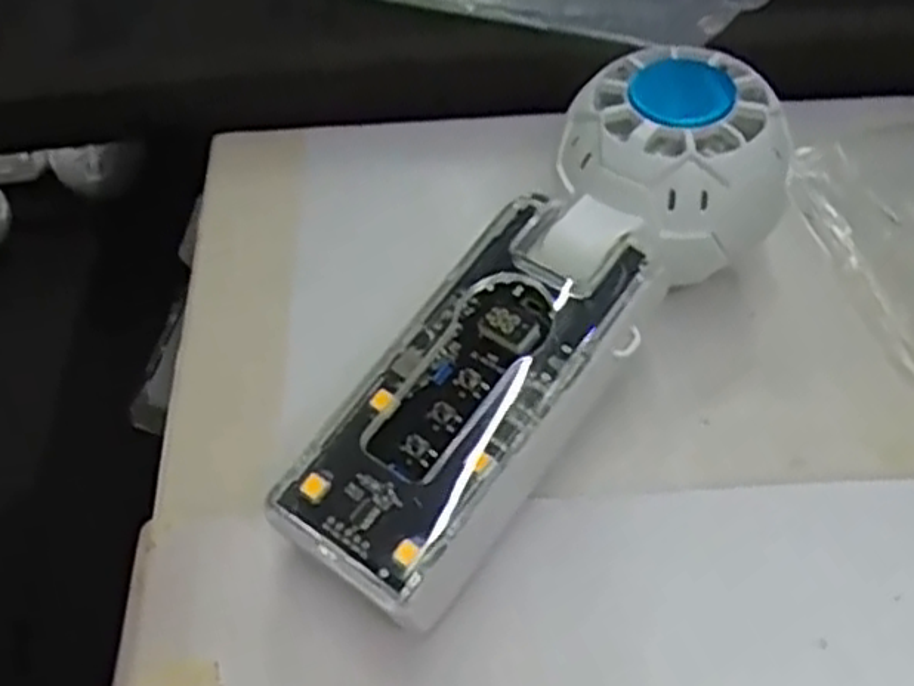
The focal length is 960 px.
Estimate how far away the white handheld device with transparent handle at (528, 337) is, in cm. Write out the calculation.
Opposite edges: (753, 69), (328, 566)
Physical size ~ 16.5 cm
Apparent size = sqrt((753 - 328)**2 + (566 - 69)**2) = 654 px
Distance = focal length * physical size / apparent size = 960 * 16.5 / 654 = 24.2 cm
